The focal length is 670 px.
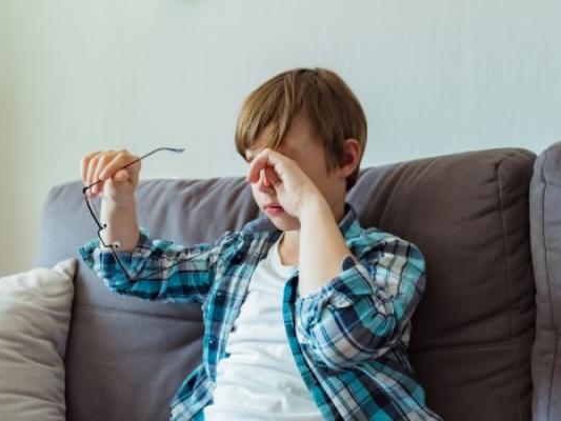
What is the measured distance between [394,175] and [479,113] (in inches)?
9.1

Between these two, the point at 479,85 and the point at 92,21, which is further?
the point at 92,21

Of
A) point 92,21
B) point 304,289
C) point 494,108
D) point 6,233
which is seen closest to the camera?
point 304,289

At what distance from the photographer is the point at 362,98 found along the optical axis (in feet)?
4.37

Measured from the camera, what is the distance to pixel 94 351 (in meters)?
1.28

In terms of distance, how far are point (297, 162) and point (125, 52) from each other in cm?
101

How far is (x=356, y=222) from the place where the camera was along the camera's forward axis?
1006 millimetres

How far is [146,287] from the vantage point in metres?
1.14

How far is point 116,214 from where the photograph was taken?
1120 millimetres

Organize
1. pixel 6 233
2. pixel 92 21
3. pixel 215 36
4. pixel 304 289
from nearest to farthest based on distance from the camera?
pixel 304 289
pixel 215 36
pixel 92 21
pixel 6 233

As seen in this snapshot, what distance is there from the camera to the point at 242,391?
95 cm

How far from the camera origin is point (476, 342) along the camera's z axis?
934mm

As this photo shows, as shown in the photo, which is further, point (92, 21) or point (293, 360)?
point (92, 21)

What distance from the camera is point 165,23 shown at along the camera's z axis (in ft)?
5.57

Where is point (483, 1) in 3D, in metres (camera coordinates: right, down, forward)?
(0.35, -0.36, 1.17)

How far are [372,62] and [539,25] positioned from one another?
313 millimetres

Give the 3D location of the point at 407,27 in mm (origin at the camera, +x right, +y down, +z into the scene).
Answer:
(236, -340, 1261)

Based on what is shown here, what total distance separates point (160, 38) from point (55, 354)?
2.81ft

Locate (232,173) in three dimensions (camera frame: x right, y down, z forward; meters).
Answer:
(-0.11, -0.09, 1.56)

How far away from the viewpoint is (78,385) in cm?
128

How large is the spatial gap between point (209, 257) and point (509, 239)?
0.48 meters

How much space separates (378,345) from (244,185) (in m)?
0.52

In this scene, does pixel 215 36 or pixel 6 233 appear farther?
pixel 6 233
